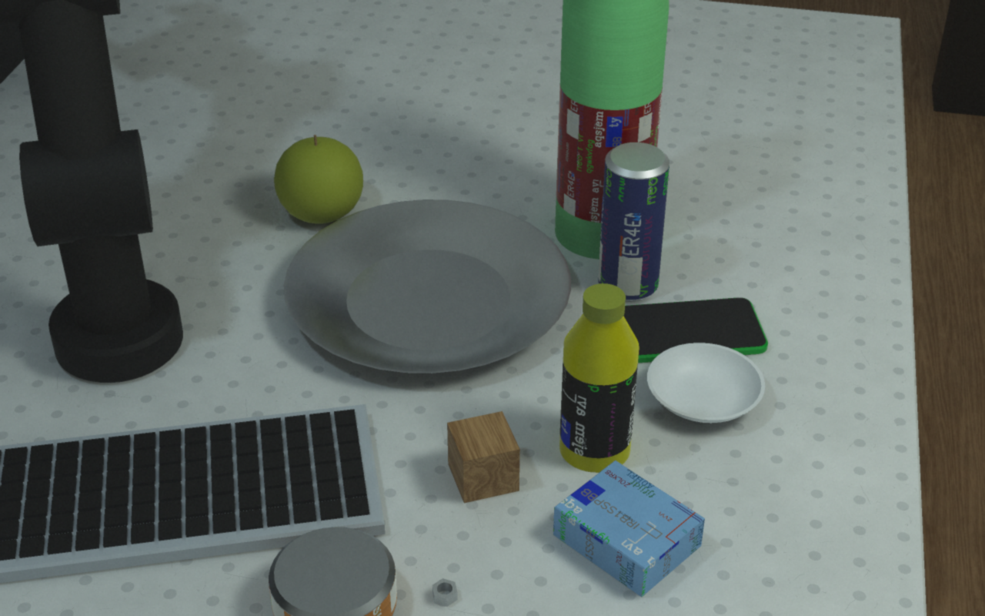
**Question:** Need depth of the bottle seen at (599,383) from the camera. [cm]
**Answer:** 103.3 cm

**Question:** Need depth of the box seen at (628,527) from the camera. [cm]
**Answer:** 100.4 cm

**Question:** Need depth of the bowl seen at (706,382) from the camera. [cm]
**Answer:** 116.4 cm

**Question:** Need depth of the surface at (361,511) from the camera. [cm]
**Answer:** 103.3 cm

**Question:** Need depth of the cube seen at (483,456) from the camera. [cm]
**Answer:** 104.0 cm

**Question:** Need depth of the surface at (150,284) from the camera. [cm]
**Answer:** 121.4 cm

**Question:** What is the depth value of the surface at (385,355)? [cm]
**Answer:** 117.9 cm

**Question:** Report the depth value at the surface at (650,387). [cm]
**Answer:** 113.4 cm

